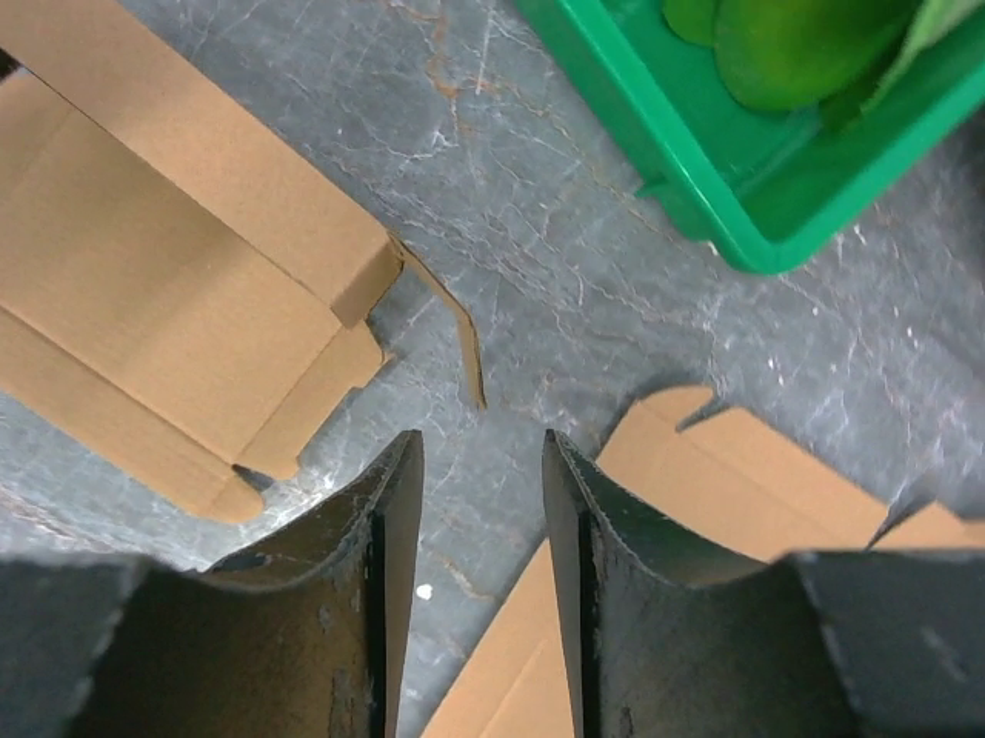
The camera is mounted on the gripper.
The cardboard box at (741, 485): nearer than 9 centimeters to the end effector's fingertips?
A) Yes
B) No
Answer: B) No
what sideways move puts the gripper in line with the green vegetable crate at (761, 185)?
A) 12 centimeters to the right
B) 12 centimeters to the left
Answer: A) 12 centimeters to the right
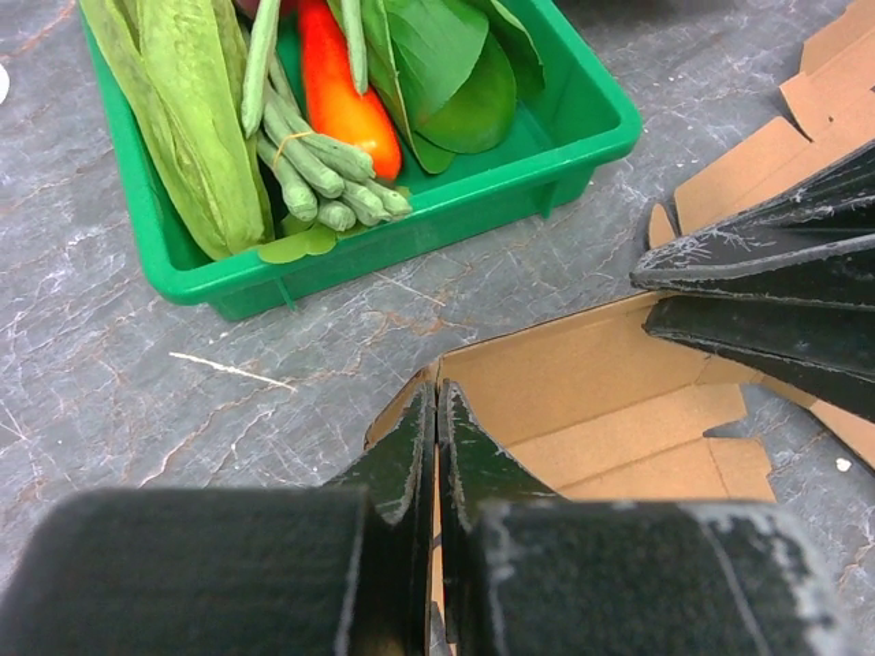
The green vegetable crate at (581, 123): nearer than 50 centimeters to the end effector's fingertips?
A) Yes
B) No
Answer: A) Yes
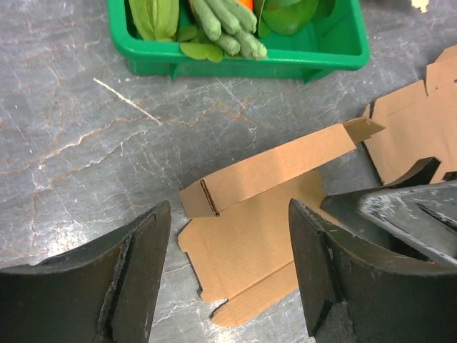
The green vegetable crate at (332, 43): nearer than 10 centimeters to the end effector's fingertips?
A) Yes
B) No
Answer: B) No
